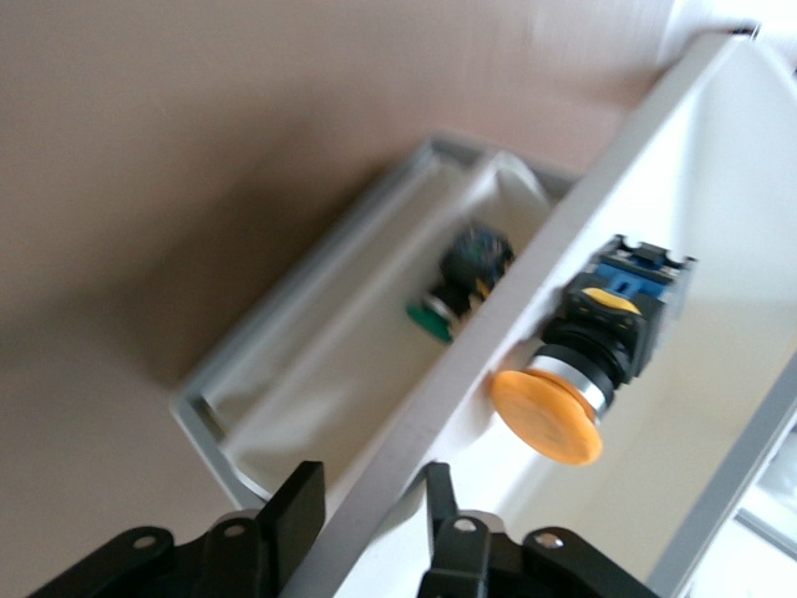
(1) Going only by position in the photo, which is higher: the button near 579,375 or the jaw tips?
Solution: The button near 579,375.
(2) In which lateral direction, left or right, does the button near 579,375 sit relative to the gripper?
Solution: Right.
